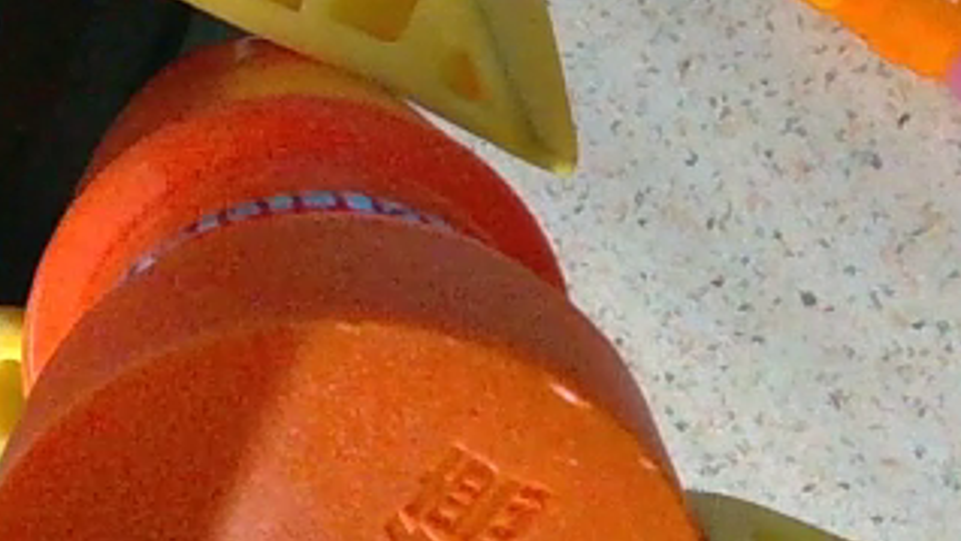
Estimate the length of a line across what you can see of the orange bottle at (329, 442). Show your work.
Actual span ~ 4.0 cm
Edges: (10, 442), (660, 442)
Span in the image = 660 - 10 = 650 px
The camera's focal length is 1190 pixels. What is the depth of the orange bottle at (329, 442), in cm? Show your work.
Distance from the camera = focal length * actual span / span in the image = 1190 * 4.0 / 650 = 7.3 cm
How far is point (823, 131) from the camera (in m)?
0.290
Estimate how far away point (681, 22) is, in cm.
31.8
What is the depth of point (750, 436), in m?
0.291
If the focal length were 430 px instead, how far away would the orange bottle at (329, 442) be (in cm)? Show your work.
Distance from the camera = focal length * actual span / span in the image = 430 * 4.0 / 650 = 2.6 cm
